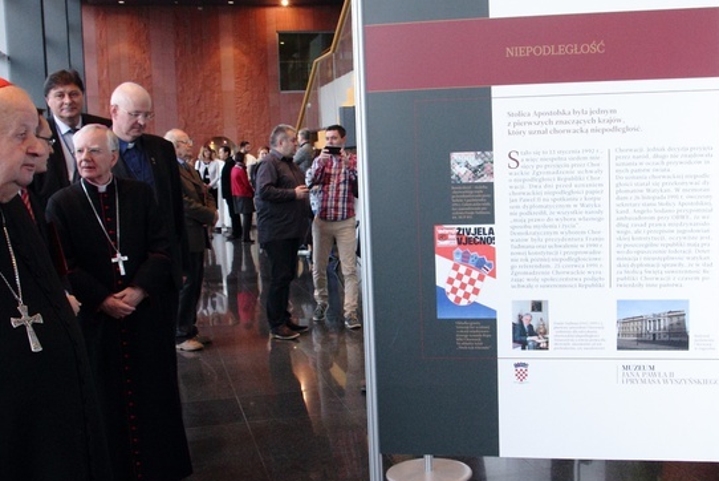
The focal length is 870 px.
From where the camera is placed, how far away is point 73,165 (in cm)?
444

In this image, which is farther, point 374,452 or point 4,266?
point 374,452

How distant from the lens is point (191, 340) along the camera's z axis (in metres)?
6.87

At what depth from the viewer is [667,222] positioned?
90.3 inches

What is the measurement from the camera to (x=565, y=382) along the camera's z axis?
2.39m

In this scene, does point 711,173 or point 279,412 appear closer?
point 711,173

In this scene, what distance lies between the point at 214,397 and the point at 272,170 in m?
2.22

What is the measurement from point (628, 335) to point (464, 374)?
467 millimetres

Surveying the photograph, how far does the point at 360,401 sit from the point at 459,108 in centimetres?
313

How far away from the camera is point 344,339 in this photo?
6957 millimetres

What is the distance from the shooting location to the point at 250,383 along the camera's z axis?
18.8 ft

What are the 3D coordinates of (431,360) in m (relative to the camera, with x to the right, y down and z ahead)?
(0.21, 0.34, 2.47)

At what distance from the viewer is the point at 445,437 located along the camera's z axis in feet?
8.16

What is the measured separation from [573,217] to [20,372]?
57.3 inches

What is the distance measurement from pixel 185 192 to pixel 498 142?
15.1 ft

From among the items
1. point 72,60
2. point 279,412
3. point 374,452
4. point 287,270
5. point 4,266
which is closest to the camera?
point 4,266

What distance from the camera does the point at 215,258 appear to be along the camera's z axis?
13.2m

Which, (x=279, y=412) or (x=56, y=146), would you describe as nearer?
(x=56, y=146)

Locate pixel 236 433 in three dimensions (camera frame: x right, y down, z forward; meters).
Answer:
(-0.66, 1.04, 4.69)

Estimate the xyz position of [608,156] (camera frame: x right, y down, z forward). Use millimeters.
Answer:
(668, -226, 2299)

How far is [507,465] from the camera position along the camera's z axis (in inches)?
160

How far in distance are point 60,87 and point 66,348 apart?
2340mm

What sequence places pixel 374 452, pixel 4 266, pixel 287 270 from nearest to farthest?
pixel 4 266 < pixel 374 452 < pixel 287 270
